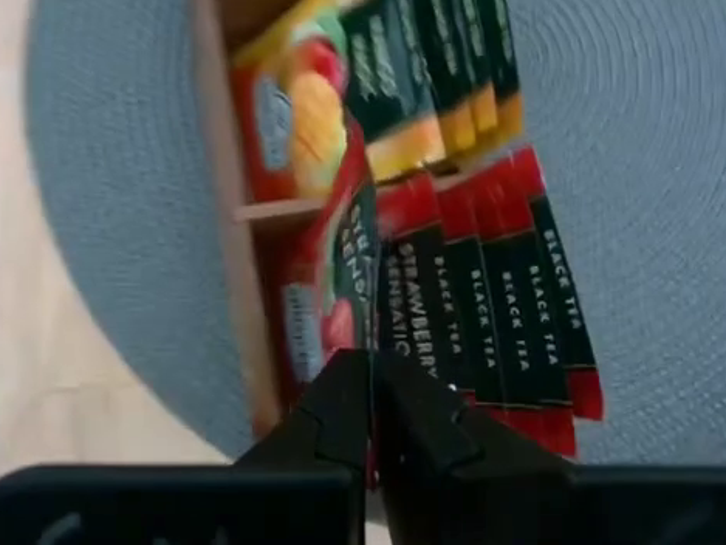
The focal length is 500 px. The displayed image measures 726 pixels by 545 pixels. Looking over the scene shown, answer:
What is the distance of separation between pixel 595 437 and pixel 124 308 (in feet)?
0.594

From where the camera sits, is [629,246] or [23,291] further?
[629,246]

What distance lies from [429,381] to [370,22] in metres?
0.099

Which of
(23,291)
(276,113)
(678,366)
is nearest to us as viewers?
(276,113)

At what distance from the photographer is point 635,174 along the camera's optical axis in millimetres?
211

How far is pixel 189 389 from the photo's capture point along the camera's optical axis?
0.587 ft

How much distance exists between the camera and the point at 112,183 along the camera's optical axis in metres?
0.186

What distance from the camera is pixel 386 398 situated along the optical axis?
8.7cm

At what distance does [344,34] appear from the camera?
0.458ft

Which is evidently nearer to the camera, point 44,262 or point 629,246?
point 44,262

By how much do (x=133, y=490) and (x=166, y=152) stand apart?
0.584 ft

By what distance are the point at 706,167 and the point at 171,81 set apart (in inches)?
8.55

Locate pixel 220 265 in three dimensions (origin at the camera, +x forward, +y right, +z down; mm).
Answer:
(187, -54, -3)

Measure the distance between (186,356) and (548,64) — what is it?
0.185 metres

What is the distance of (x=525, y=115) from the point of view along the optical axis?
0.685ft

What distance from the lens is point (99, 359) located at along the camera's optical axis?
0.178 m

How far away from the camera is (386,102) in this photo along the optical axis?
0.443ft

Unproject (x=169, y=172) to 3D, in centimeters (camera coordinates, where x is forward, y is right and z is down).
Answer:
(18.9, -7.5, -3.9)

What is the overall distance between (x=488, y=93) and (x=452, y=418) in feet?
0.301

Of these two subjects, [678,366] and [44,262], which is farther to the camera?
[678,366]

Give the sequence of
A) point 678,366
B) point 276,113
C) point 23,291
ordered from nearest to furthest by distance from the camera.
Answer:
point 276,113 < point 23,291 < point 678,366

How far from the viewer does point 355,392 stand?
8.2 cm

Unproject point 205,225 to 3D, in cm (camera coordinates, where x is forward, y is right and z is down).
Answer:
(18.8, -6.0, -1.8)
